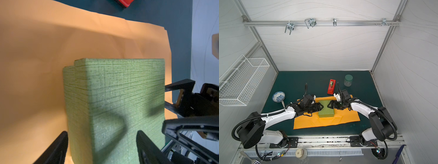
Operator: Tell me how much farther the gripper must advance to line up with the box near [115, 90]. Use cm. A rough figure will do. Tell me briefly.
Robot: Around 2 cm forward.
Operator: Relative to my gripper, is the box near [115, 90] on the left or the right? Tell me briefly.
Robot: Hmm, right.
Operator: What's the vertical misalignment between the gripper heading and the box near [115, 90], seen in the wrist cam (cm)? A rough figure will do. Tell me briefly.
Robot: 4 cm up.
